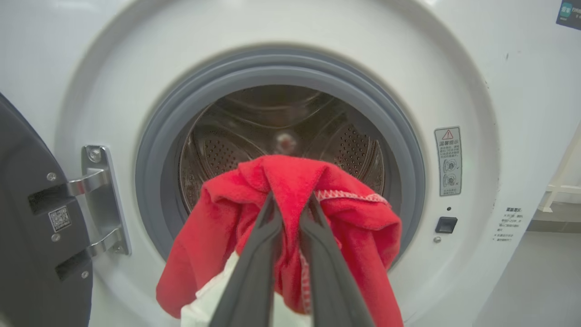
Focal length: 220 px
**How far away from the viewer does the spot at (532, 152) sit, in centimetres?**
~21.1 centimetres

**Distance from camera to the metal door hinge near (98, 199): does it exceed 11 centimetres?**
yes

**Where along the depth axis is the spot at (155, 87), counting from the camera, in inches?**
~7.9 inches

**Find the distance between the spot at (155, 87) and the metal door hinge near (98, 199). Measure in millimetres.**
~141 millimetres

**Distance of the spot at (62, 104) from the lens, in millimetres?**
~188 millimetres

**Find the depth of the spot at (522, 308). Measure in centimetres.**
~66.6 centimetres

